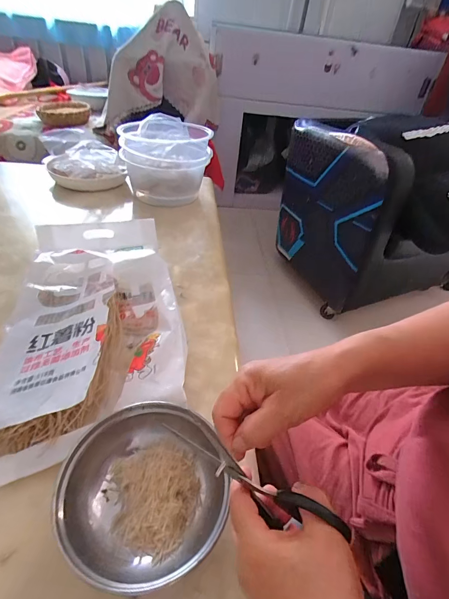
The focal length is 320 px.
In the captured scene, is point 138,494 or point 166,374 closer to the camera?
point 138,494

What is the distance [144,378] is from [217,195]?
1.818 metres

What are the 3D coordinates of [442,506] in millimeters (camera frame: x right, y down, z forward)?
(162, 154, 238)

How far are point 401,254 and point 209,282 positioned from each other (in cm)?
85.3

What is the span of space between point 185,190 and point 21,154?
3.325ft

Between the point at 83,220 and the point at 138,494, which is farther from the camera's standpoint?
the point at 83,220

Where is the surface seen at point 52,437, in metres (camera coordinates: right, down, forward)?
(-0.178, 0.143, 0.331)

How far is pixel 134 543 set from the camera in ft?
0.950

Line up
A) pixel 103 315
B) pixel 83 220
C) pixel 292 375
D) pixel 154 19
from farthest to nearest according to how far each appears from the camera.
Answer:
pixel 154 19 → pixel 83 220 → pixel 103 315 → pixel 292 375

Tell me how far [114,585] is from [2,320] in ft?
1.303

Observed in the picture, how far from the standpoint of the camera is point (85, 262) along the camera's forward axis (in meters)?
0.513

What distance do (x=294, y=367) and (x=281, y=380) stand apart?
0.015 metres

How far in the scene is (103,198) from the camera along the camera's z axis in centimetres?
84.8

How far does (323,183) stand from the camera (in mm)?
1167

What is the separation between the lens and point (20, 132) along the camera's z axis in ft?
4.520

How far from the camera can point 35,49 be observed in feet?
5.563

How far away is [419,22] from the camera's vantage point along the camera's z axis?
177.8 cm

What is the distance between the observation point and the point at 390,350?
26.8 centimetres

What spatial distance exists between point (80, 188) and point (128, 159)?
169 millimetres

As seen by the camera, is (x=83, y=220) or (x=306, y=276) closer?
(x=83, y=220)

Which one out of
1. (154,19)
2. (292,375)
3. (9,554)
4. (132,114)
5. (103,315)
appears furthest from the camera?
(132,114)

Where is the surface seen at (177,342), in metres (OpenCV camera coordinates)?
(-0.062, 0.057, 0.423)

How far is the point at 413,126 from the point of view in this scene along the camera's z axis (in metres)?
1.075
